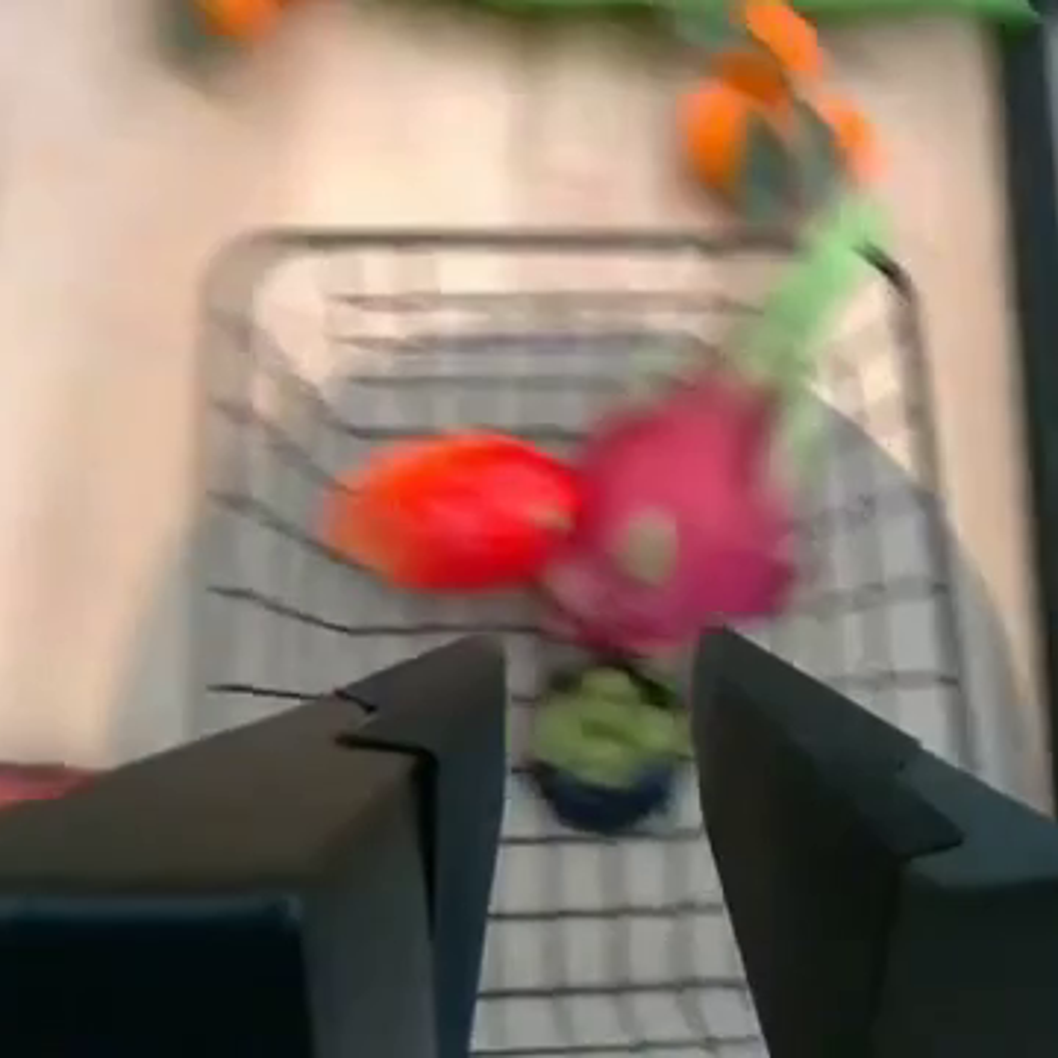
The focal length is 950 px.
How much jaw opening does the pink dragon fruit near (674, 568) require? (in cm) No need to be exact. 7 centimeters
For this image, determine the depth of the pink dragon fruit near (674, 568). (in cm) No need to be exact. 31 centimeters
